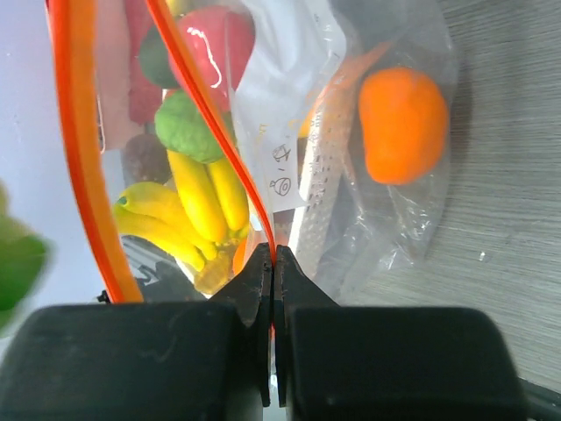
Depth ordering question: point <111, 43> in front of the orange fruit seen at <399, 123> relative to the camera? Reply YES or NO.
NO.
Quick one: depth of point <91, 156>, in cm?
10.0 centimetres.
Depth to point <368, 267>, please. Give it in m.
0.352 metres.
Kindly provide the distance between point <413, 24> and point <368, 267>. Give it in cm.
22.3 centimetres.
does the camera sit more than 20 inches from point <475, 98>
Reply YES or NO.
NO.
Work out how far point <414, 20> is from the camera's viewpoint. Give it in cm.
27.4 centimetres.
